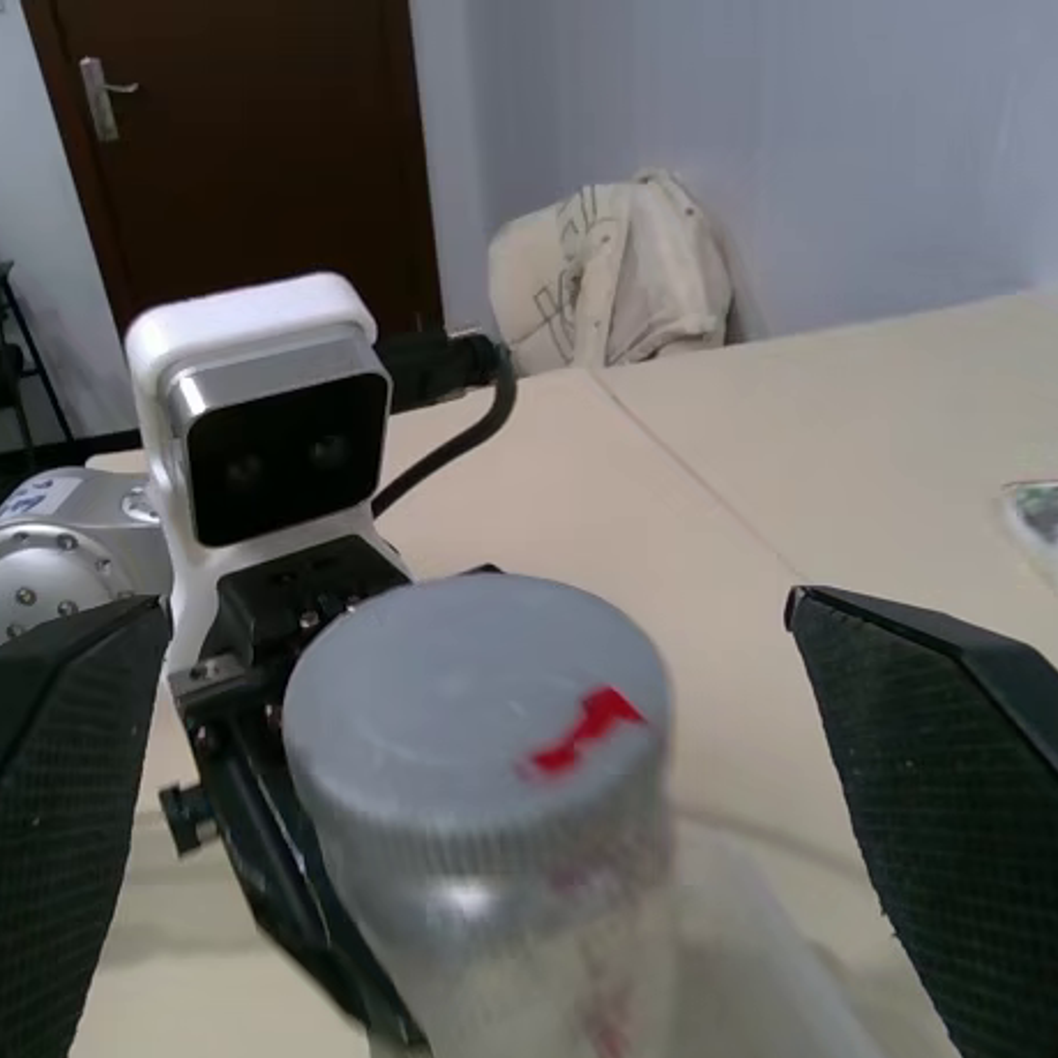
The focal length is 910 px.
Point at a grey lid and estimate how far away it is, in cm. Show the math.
Pixel: (434, 704)
Edge pixels: (284, 730), (669, 693)
Size in the image = √((669 - 284)² + (730 - 693)²) = 387 px
True size ≈ 4.6 cm
Depth = focal length × true size / size in the image = 910 × 4.6 / 387 = 10.8 cm
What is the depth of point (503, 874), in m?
0.095
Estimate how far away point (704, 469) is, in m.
0.567
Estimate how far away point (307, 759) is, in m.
0.106
